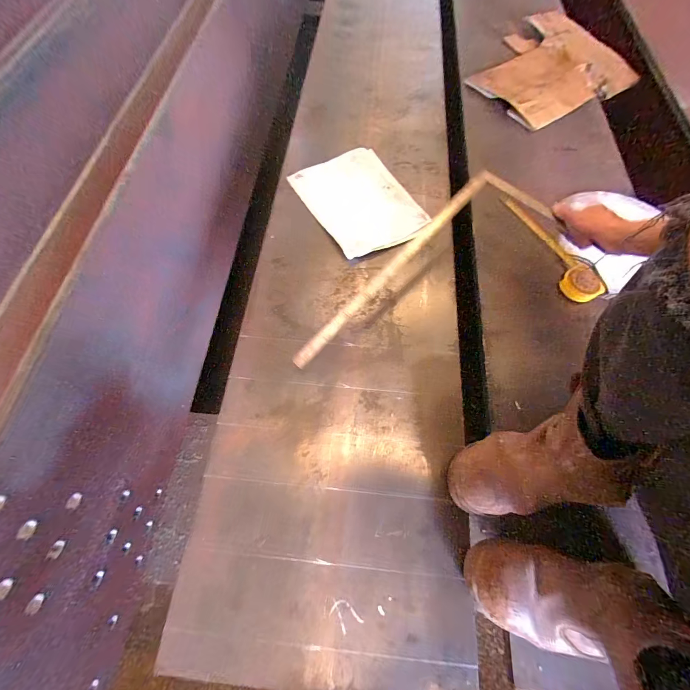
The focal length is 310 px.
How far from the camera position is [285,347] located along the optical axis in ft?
1.875

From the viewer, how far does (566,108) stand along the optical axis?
832 millimetres

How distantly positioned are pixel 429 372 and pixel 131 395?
2.525ft

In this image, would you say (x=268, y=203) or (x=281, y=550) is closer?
(x=281, y=550)

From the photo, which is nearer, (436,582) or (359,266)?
(436,582)

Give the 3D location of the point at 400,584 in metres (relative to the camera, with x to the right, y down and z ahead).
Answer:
(0.076, 0.325, 0.425)

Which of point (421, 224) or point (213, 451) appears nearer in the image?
point (213, 451)

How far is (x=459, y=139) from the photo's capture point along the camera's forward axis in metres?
0.727

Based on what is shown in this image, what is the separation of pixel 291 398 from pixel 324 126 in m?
0.731

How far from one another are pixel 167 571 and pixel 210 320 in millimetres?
660

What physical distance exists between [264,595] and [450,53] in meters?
1.382

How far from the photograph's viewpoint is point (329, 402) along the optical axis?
1.734ft

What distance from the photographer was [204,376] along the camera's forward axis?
3.125 feet

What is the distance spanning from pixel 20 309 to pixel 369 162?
0.884 m

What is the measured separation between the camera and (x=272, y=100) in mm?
817

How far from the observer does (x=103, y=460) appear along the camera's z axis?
74.9cm

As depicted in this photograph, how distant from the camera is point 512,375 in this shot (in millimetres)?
551

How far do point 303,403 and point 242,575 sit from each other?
0.820ft

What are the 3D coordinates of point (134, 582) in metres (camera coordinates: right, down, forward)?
(-0.473, 0.533, 0.705)

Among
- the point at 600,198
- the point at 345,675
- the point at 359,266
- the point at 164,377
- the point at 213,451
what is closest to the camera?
the point at 345,675

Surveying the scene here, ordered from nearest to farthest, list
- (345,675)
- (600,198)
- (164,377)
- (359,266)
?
1. (345,675)
2. (359,266)
3. (600,198)
4. (164,377)

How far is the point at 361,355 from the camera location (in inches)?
22.17

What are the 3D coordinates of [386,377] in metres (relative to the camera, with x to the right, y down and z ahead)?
(0.071, 0.056, 0.545)
